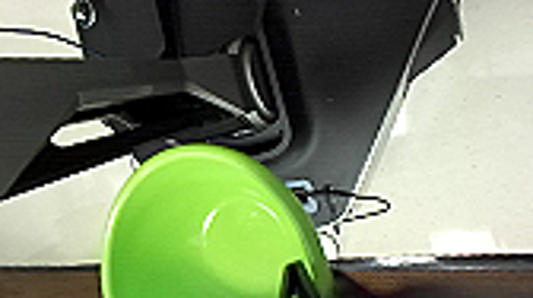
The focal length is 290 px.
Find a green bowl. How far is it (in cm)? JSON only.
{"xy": [210, 233], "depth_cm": 18.8}
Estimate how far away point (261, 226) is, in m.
0.177
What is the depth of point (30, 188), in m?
0.185
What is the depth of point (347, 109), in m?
0.384
